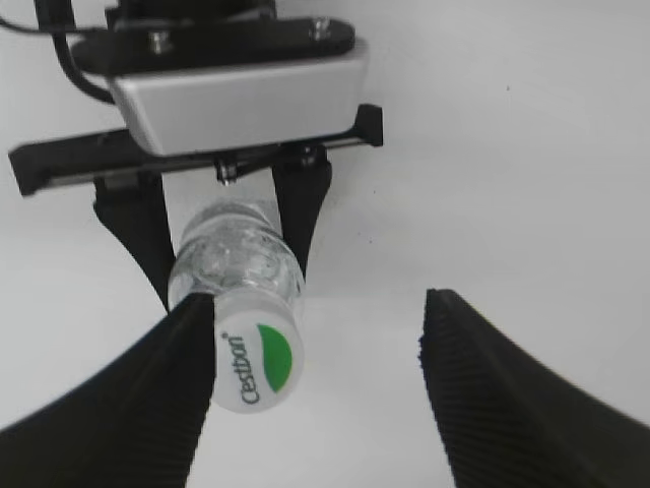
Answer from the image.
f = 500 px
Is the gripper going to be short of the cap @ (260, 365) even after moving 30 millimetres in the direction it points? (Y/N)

N

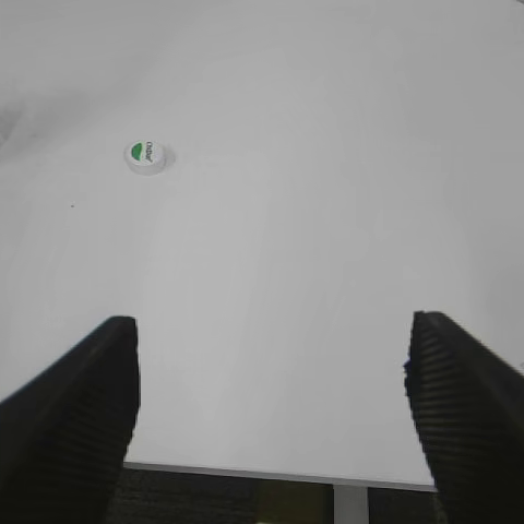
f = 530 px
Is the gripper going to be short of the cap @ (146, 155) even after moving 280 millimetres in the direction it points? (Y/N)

Y

